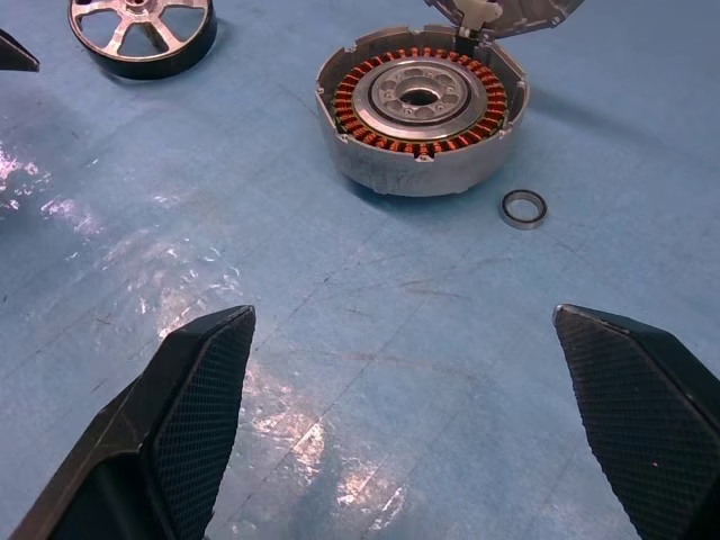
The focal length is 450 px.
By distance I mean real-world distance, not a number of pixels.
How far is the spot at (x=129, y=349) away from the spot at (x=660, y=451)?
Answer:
About 7.1 inches
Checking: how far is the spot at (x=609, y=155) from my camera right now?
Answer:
About 8.6 inches
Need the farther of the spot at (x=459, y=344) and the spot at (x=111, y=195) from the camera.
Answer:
The spot at (x=111, y=195)
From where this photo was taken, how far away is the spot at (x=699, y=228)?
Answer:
About 7.7 inches
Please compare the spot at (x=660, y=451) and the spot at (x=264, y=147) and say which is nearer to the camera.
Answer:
The spot at (x=660, y=451)
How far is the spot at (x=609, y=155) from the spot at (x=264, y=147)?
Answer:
About 6.9 inches
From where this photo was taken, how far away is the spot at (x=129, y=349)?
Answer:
About 7.2 inches
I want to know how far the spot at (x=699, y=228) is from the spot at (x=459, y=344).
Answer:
About 4.8 inches
